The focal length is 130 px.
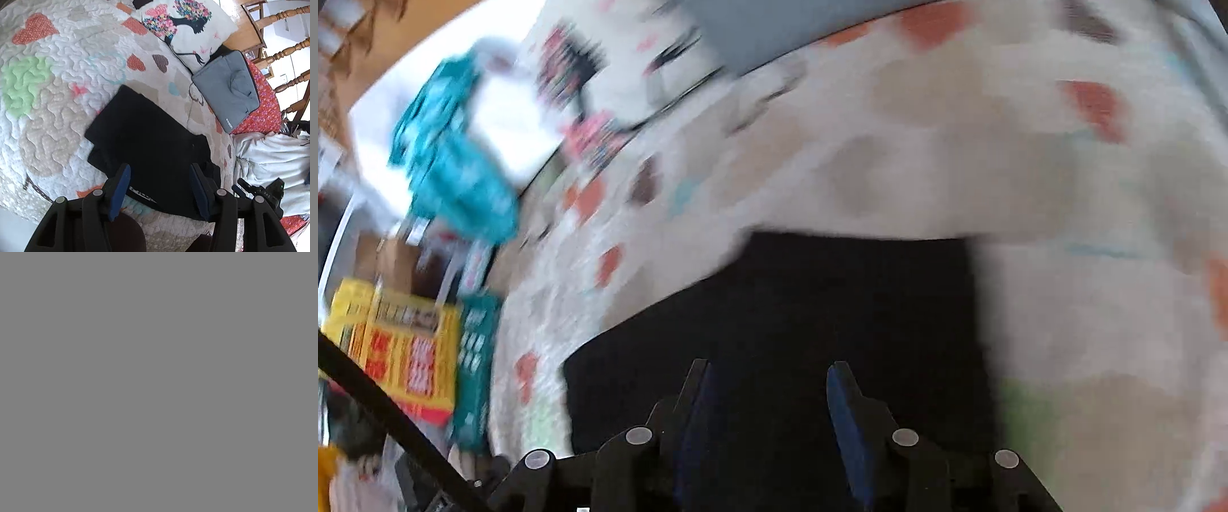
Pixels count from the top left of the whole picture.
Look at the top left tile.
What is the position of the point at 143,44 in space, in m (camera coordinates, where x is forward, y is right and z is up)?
(0.363, -0.038, 0.255)

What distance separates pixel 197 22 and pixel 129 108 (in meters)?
0.46

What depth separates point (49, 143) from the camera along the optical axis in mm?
129

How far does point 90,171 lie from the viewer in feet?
0.54

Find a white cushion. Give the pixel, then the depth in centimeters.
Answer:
(189,27), 39.3 centimeters

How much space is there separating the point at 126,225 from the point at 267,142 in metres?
0.89

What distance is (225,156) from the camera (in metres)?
0.57

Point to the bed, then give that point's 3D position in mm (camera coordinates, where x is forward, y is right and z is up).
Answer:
[58,106], at (147, -131, 28)

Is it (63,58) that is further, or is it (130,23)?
(130,23)

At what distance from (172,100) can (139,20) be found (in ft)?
1.05

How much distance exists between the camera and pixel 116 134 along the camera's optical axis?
0.18m

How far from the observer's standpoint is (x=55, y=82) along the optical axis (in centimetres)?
14.8

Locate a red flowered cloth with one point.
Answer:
[266,106]

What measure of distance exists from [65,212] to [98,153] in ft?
0.38

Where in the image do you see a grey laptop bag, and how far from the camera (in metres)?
(226, 95), 0.564 metres

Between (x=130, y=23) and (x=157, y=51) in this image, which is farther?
(x=157, y=51)

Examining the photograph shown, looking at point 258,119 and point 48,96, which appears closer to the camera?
point 48,96

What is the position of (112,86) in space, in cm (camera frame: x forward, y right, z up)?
(23.6, -7.9, 7.4)

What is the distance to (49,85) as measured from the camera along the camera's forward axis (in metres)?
0.14

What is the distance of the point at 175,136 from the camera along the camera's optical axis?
289mm

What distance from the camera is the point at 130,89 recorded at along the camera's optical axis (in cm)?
21.6
